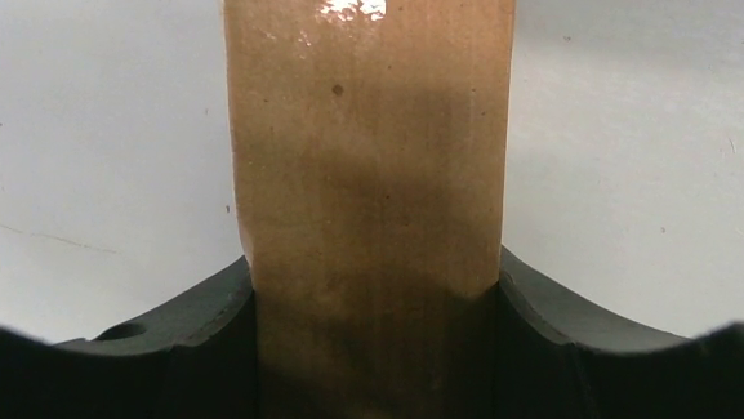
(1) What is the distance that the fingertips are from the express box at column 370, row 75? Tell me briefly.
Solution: 6.7 cm from the fingertips.
